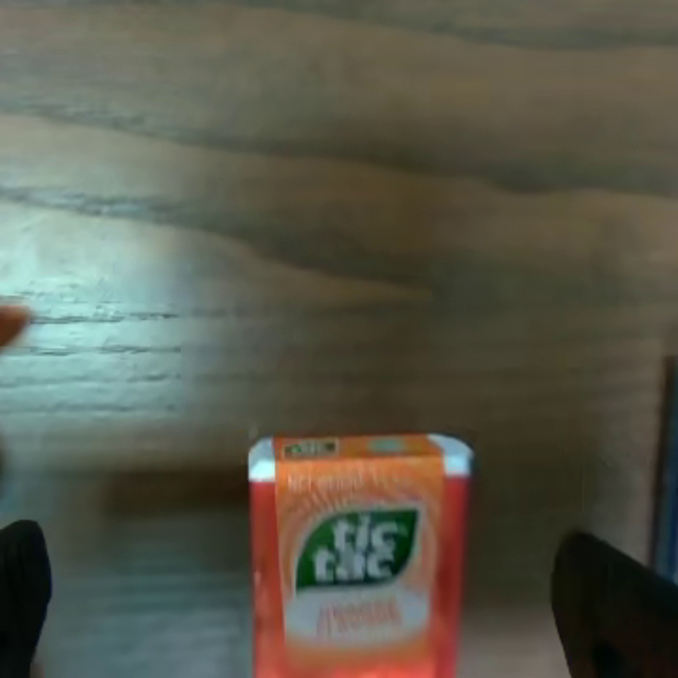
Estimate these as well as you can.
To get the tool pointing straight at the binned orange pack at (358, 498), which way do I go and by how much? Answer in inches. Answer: Right by 0.4 inches, up by 0.2 inches
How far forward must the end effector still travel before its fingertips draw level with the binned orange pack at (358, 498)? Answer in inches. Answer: 0.4 inches
